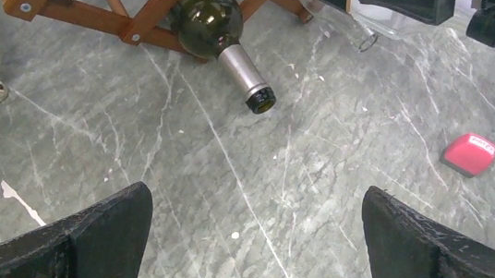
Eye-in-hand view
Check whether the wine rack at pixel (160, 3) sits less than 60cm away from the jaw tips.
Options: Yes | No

Yes

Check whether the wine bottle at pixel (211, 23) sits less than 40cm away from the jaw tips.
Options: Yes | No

Yes

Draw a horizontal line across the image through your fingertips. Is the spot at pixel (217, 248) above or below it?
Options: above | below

below

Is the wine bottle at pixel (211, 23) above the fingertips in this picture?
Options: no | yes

yes

